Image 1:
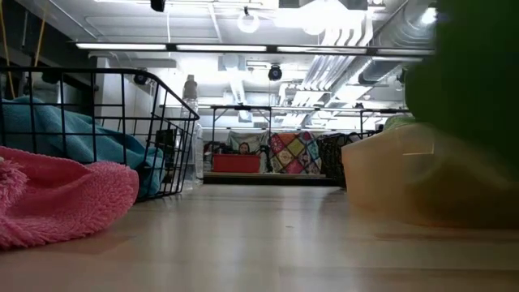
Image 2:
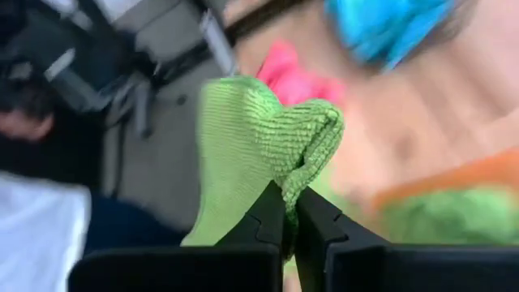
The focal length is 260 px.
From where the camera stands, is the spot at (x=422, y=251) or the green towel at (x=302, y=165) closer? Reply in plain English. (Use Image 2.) Out of the spot at (x=422, y=251) and the green towel at (x=302, y=165), closest to the camera is the spot at (x=422, y=251).
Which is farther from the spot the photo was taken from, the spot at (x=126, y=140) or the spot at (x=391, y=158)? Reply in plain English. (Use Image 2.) Between the spot at (x=126, y=140) and the spot at (x=391, y=158), the greater distance from the camera belongs to the spot at (x=126, y=140).
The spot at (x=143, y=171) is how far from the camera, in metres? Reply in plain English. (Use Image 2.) The spot at (x=143, y=171) appears at a camera distance of 2.02 m.
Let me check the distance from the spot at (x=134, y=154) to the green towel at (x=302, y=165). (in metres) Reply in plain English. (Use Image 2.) Measured in 3D, the distance from the spot at (x=134, y=154) to the green towel at (x=302, y=165) is 2.33 m.
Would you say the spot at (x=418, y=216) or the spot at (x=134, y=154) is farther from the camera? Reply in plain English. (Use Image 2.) Of the spot at (x=418, y=216) and the spot at (x=134, y=154), the one with the larger depth is the spot at (x=134, y=154).
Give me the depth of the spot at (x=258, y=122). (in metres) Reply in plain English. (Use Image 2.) In camera coordinates, the spot at (x=258, y=122) has a depth of 0.12 m.
